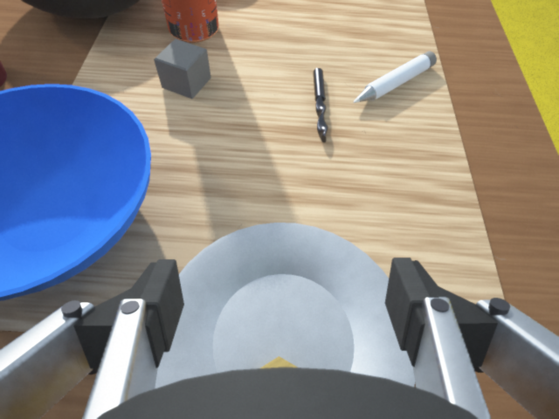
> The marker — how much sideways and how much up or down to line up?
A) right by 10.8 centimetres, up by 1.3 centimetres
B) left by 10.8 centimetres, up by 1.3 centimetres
A
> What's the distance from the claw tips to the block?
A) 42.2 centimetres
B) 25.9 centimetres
B
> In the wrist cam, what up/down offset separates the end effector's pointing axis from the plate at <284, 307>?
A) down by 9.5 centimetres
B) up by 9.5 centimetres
A
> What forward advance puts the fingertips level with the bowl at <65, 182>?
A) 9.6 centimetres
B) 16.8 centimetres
B
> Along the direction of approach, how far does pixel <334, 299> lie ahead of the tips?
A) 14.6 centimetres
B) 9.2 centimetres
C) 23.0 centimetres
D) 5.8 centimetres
B
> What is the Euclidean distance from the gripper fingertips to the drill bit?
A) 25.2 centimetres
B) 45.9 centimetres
A
